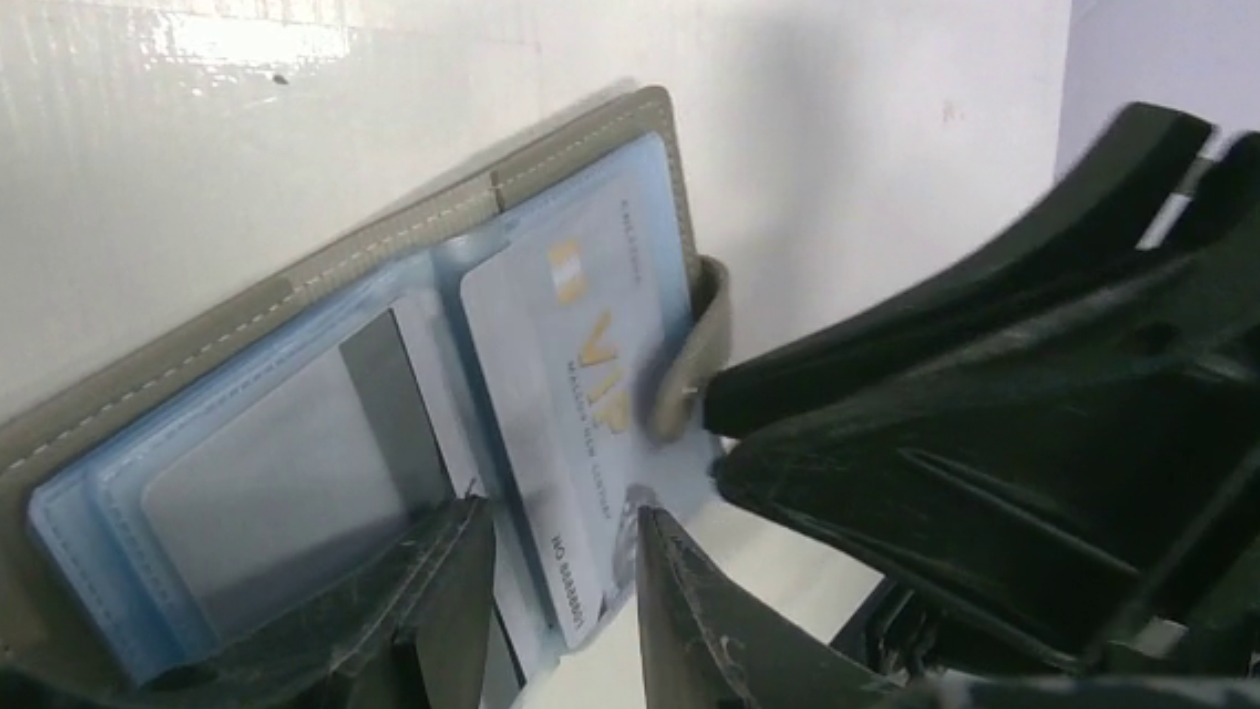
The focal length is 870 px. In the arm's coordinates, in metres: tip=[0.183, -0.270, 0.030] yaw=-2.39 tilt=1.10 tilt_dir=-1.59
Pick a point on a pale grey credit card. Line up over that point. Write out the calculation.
Pale grey credit card: at (579, 313)
Going straight down, the gripper lands at: (455, 490)
Gap right in the image ~ 0.023 m
Gap up in the image ~ 0.033 m
Image right, in the arm's axes = (cos(yaw), sin(yaw)) = (cos(-2.39), sin(-2.39)) = (-0.731, -0.683)
Image up, in the arm's axes = (-sin(yaw), cos(yaw)) = (0.683, -0.731)
Move = gap right * image right + gap up * image up = 0.023 * (-0.731, -0.683) + 0.033 * (0.683, -0.731) = (0.006, -0.040) m
Target = tip + move = (0.183, -0.270) + (0.006, -0.040) = (0.189, -0.310) m
Length of the move = sqrt(0.006**2 + (-0.040)**2) = 0.040 m
Lined up already (within 0.02 m)? 0.040 >= 0.02, so no
